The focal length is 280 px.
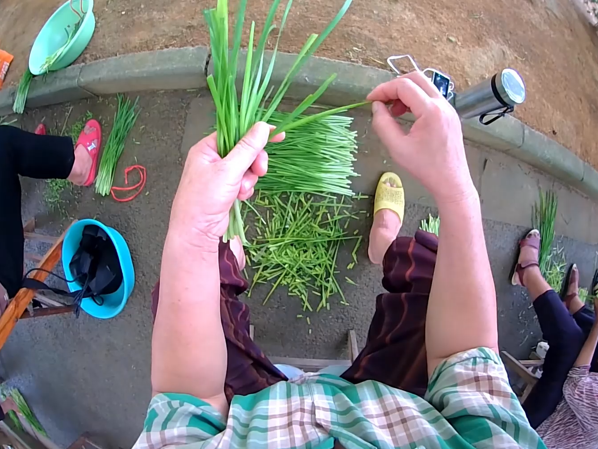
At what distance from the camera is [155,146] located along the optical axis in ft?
2.521

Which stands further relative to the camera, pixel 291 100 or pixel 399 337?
pixel 291 100

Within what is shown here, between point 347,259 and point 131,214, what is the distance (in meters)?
0.705

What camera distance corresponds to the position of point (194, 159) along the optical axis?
9.43 inches

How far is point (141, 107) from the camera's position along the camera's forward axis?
75.2cm

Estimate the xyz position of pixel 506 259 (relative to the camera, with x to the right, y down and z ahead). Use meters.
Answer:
(0.787, 0.135, 0.814)

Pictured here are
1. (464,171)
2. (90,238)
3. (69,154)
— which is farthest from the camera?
(90,238)

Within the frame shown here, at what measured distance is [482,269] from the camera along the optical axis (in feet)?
0.794

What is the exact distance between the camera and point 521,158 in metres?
0.747

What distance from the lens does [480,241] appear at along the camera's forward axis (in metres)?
0.239

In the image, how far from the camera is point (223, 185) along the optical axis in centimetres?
22.9

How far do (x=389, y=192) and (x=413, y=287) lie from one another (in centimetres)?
40.3

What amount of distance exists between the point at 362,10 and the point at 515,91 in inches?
21.77

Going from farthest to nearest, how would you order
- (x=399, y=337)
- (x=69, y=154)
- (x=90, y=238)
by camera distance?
(x=90, y=238) → (x=69, y=154) → (x=399, y=337)

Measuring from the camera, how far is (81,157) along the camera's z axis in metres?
0.688

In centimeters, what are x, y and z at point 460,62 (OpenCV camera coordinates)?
(56.5, -55.2, 70.6)

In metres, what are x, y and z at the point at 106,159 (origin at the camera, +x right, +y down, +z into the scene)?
(-0.658, -0.220, 0.752)

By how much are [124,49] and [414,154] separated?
95.8 cm

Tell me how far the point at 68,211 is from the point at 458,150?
1179 mm

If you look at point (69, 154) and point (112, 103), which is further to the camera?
point (112, 103)

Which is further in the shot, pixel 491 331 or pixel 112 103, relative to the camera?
pixel 112 103

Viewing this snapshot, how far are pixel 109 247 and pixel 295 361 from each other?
673 mm

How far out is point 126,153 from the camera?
0.768 m
